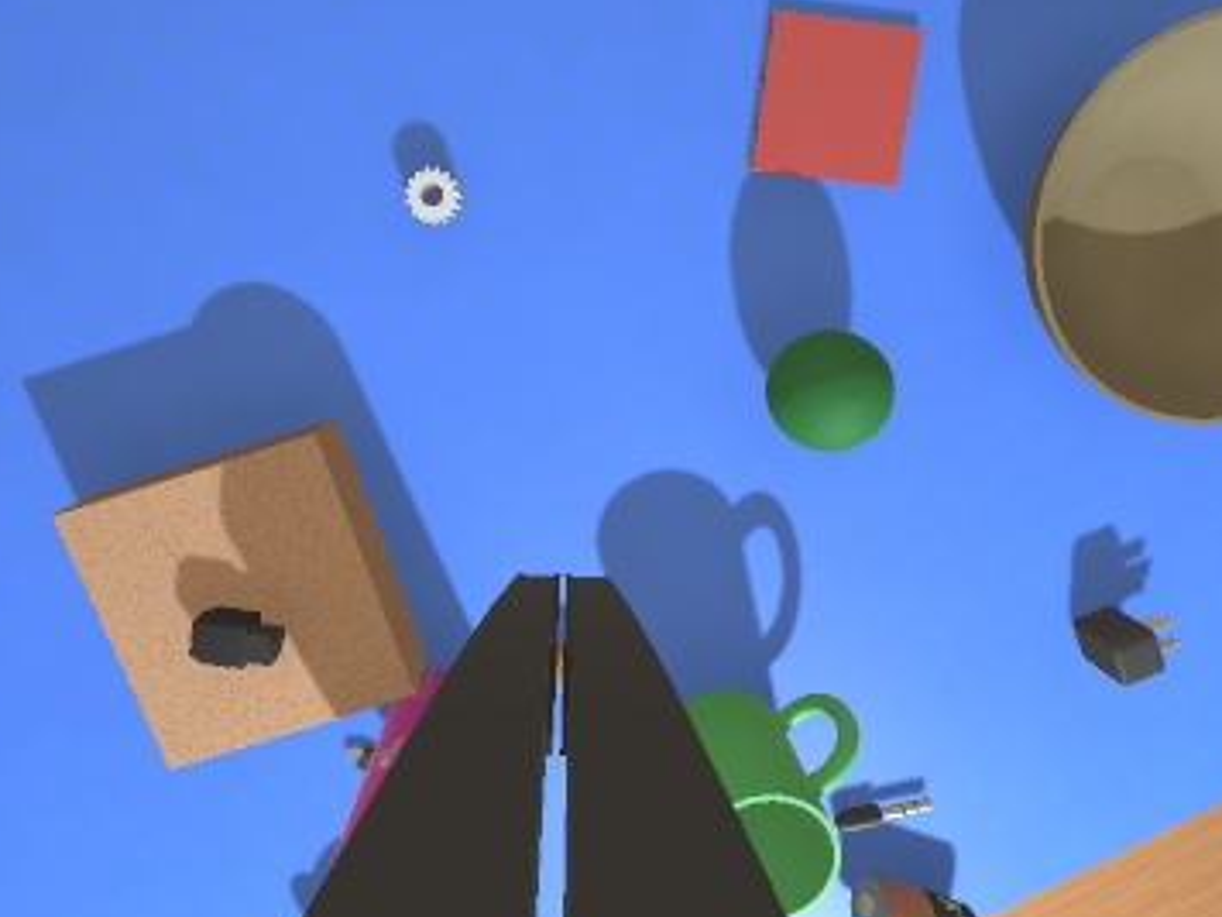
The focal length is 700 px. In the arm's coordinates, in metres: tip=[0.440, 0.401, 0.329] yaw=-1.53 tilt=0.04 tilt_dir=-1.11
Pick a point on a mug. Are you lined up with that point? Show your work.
Mug: at (777, 774)
Where the gripper would land: (555, 385)
Offset right in the image ≈ 0.109 m
Offset up in the image ≈ -0.167 m
Image right, in the arm's axes = (cos(yaw), sin(yaw)) = (cos(-1.53), sin(-1.53)) = (0.041, -0.999)
Image up, in the arm's axes = (-sin(yaw), cos(yaw)) = (0.999, 0.041)
Move = offset right × image right + offset up × image up = 0.109 × (0.041, -0.999) + (-0.167) × (0.999, 0.041) = (-0.162, -0.116) m
Target = tip + move = (0.440, 0.401) + (-0.162, -0.116) = (0.278, 0.285) m
Distance to move = √((-0.162)² + (-0.116)²) = 0.199 m
Lined up (within 0.02 m)? 0.199 ≥ 0.02, so no
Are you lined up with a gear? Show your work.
Gear: at (423, 187)
Where the gripper would land: (555, 385)
Offset right in the image ≈ -0.064 m
Offset up in the image ≈ 0.094 m
Image right, in the arm's axes = (cos(yaw), sin(yaw)) = (cos(-1.53), sin(-1.53)) = (0.041, -0.999)
Image up, in the arm's axes = (-sin(yaw), cos(yaw)) = (0.999, 0.041)
Move = offset right × image right + offset up × image up = -0.064 × (0.041, -0.999) + 0.094 × (0.999, 0.041) = (0.091, 0.068) m
Target = tip + move = (0.440, 0.401) + (0.091, 0.068) = (0.531, 0.469) m
Distance to move = √(0.091² + 0.068²) = 0.114 m
Lined up (within 0.02 m)? 0.114 ≥ 0.02, so no
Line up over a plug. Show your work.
Plug: at (235, 640)
Where the gripper would land: (555, 385)
Offset right in the image ≈ -0.141 m
Offset up in the image ≈ -0.114 m
Image right, in the arm's axes = (cos(yaw), sin(yaw)) = (cos(-1.53), sin(-1.53)) = (0.041, -0.999)
Image up, in the arm's axes = (-sin(yaw), cos(yaw)) = (0.999, 0.041)
Move = offset right × image right + offset up × image up = -0.141 × (0.041, -0.999) + (-0.114) × (0.999, 0.041) = (-0.120, 0.136) m
Target = tip + move = (0.440, 0.401) + (-0.120, 0.136) = (0.320, 0.537) m
Distance to move = √((-0.120)² + 0.136²) = 0.181 m
Lined up before moving (within 0.02 m)? 0.181 ≥ 0.02, so no
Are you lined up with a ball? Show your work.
Ball: at (828, 389)
Where the gripper would land: (555, 385)
Offset right in the image ≈ 0.119 m
Offset up in the image ≈ 0.012 m
Image right, in the arm's axes = (cos(yaw), sin(yaw)) = (cos(-1.53), sin(-1.53)) = (0.041, -0.999)
Image up, in the arm's axes = (-sin(yaw), cos(yaw)) = (0.999, 0.041)
Move = offset right × image right + offset up × image up = 0.119 × (0.041, -0.999) + 0.012 × (0.999, 0.041) = (0.017, -0.118) m
Target = tip + move = (0.440, 0.401) + (0.017, -0.118) = (0.457, 0.283) m
Distance to move = √(0.017² + (-0.118)²) = 0.119 m
Lined up (within 0.02 m)? 0.119 ≥ 0.02, so no
